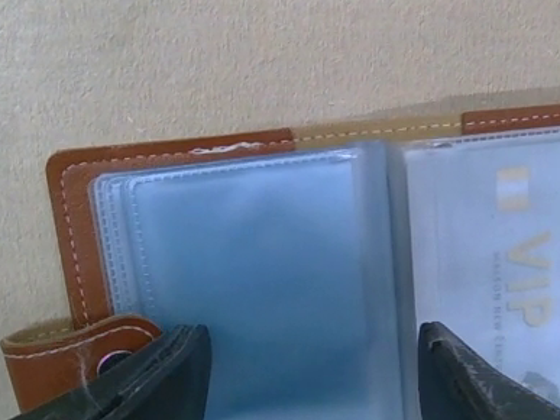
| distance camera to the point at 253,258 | 15.2cm |
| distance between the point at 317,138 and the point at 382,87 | 2.1cm |
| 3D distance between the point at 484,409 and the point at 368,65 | 9.5cm |
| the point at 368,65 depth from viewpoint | 15.6cm |
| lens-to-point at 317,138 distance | 15.7cm |
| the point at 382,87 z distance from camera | 15.8cm |
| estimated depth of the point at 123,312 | 15.4cm |
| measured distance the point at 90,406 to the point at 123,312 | 6.2cm |
